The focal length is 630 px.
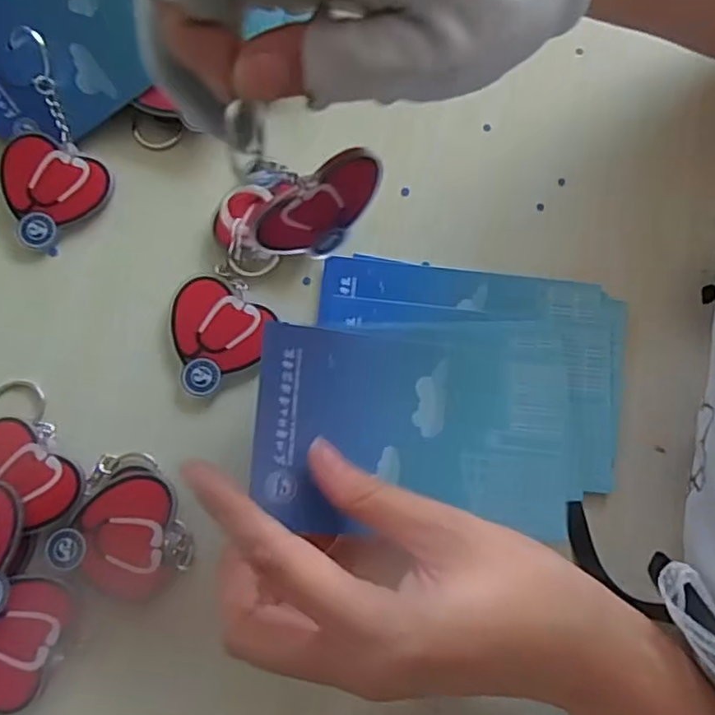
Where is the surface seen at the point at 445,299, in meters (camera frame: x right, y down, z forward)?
(0.042, -0.027, 0.296)

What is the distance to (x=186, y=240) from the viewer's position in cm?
29.7

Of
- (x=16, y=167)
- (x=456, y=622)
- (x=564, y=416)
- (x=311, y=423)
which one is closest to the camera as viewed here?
(x=456, y=622)

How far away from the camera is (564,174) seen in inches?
12.33

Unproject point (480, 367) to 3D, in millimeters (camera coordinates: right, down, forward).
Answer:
(54, 4, 270)

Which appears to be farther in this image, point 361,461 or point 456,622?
point 361,461

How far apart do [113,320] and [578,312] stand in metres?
0.219

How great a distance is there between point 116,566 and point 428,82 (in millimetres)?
219

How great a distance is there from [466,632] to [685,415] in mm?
170

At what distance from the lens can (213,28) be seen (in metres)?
0.156

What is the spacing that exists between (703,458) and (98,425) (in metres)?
0.257

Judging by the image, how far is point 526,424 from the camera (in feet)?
0.880

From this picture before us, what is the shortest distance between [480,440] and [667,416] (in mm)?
105

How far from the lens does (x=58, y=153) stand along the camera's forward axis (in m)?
0.303

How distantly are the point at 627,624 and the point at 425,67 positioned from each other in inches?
7.30

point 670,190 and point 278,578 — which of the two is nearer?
point 278,578

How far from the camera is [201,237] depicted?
0.295m

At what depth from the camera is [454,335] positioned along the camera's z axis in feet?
0.922

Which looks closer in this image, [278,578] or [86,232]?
[278,578]

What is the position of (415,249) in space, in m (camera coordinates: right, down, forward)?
(0.029, -0.055, 0.316)

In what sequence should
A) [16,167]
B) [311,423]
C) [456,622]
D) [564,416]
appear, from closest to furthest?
[456,622]
[311,423]
[564,416]
[16,167]

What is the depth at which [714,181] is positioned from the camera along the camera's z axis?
0.306 m

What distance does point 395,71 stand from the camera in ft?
0.550
